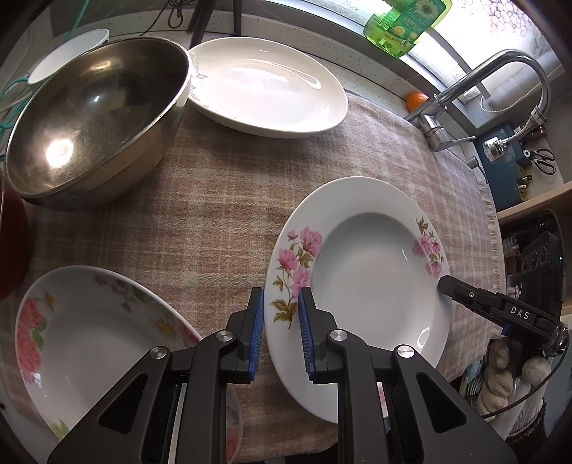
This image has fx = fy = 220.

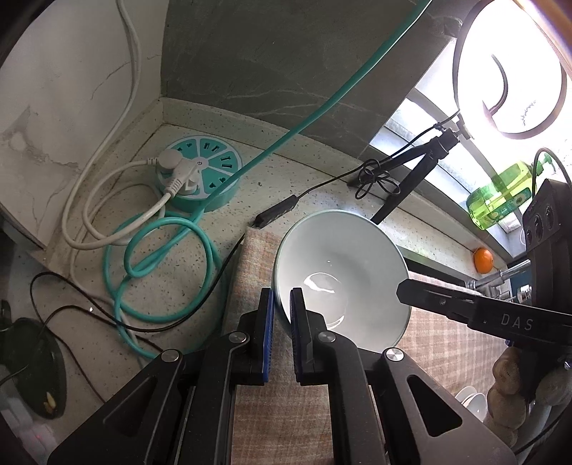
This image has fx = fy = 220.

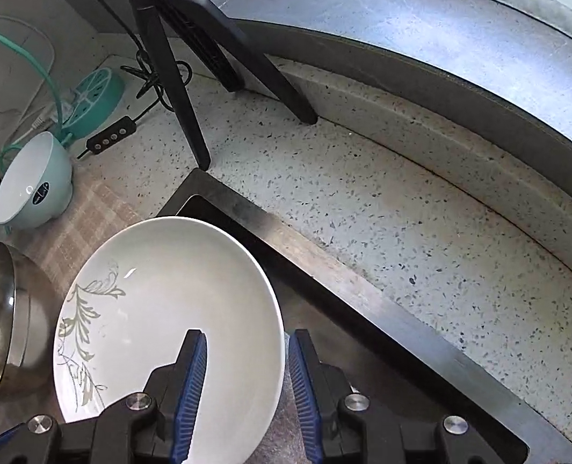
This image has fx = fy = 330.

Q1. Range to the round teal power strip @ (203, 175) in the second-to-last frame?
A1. About 254 millimetres from the camera.

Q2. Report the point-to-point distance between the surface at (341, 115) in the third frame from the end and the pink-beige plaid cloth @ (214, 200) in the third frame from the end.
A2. Somewhere around 146 millimetres.

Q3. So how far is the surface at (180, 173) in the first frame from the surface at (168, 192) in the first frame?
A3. About 18 millimetres.

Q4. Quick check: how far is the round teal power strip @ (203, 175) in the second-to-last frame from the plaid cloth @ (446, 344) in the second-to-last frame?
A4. I get 457 millimetres.

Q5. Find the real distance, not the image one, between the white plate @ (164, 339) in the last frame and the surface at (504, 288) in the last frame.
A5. 235 millimetres or so.

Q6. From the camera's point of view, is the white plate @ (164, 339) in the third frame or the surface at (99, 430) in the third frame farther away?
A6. The white plate @ (164, 339) in the third frame, by depth.

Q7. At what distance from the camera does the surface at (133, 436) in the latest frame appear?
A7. 61 millimetres from the camera.

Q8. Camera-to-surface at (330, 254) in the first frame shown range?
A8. About 154 millimetres from the camera.

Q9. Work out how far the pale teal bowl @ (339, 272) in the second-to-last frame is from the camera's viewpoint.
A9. Looks like 166 millimetres.

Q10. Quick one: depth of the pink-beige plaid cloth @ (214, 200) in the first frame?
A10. The camera is 156 millimetres from the pink-beige plaid cloth @ (214, 200) in the first frame.

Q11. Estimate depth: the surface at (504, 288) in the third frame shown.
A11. 186 millimetres or so.

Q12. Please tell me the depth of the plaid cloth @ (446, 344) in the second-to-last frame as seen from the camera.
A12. That's 260 millimetres.

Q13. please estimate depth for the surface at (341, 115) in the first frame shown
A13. The surface at (341, 115) in the first frame shown sits about 187 millimetres away.

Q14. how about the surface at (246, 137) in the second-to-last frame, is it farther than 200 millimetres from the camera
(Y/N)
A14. Y

